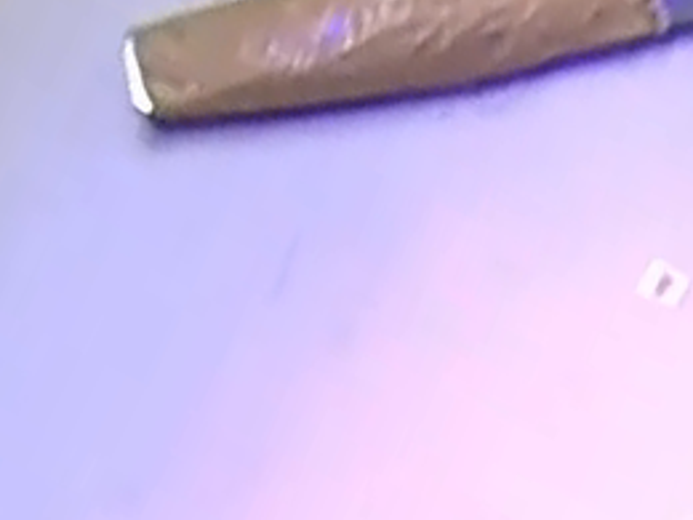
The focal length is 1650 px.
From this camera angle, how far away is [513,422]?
35.6 centimetres

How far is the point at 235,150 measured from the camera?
0.398 m

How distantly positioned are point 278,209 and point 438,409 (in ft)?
0.206

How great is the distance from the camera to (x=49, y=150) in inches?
16.05

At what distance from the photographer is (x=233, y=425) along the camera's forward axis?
35.9cm

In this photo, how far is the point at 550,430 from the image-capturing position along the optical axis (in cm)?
35.5

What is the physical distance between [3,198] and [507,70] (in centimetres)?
12.2

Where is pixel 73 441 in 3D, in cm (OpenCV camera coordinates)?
(-5.7, 3.9, 36.0)

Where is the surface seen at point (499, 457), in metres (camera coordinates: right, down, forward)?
(0.033, 0.042, 0.352)

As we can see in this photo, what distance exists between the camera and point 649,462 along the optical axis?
1.145ft

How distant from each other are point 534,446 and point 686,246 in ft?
0.201

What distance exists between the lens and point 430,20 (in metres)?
0.394

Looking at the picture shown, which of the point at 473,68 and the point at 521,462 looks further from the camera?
the point at 473,68

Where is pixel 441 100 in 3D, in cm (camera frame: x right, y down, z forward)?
(2.3, -3.8, 39.6)

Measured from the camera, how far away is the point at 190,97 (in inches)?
15.66

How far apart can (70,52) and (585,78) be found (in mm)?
130

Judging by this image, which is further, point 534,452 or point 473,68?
point 473,68

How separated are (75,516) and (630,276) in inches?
5.18

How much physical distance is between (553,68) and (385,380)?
0.090 meters

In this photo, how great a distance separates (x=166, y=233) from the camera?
0.388m

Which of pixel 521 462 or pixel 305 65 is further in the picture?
pixel 305 65
